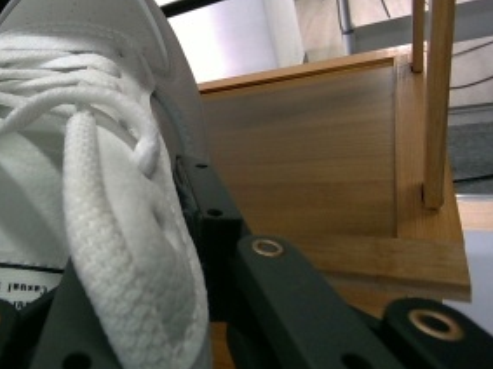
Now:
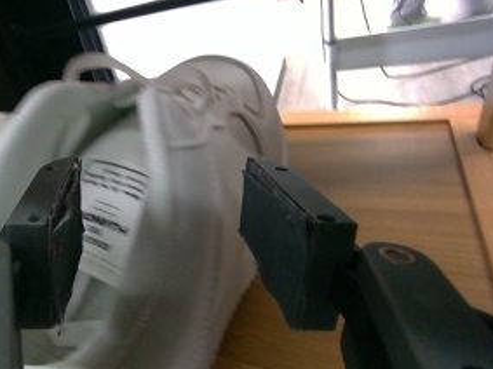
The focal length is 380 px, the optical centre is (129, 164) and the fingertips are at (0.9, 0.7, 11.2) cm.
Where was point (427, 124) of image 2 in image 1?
[378, 63]
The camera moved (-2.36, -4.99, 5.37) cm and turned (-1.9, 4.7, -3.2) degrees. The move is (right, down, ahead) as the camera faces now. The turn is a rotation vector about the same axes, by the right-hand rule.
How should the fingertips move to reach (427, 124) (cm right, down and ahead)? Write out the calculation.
Same point in image 1: (378, 63)
Lens distortion: small
Without the rotation = (378, 63) rotated by (1.9, -4.7, 3.2) degrees = (343, 67)
Parallax in x = 343 − 427 = -84 px
Pixels from centre = 343 − 129 = 214 px
Depth = (focal length × move right − pixels from centre × move ahead) ÷ parallax = (380 × (-2.36) − 214 × 5.37) ÷ (-84) = (-896.8 − 1149.18) ÷ (-84) = -2045.98 ÷ (-84) = 24.4 cm
Right of the camera ≈ 19.3 cm
Down from the camera ≈ -2.6 cm
Offset = (right, down, depth) − fingertips = (19.3, -2.6, 24.4) − (0.9, 0.7, 11.2) = (18.4, -3.3, 13.2) cm
Is that point where the fingertips would close? no
